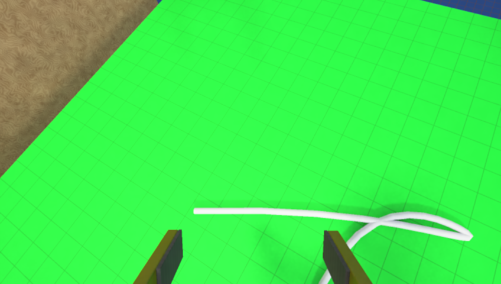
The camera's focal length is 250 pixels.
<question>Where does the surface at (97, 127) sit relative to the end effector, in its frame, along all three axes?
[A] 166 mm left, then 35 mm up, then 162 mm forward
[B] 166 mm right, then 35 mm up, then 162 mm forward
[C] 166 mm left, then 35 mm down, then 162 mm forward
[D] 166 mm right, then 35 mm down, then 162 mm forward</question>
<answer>A</answer>
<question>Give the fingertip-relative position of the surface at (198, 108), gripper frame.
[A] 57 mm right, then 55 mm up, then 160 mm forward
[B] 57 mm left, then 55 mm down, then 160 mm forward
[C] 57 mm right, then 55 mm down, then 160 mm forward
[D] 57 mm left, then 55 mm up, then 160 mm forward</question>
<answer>D</answer>
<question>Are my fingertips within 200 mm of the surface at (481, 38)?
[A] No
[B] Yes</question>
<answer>A</answer>
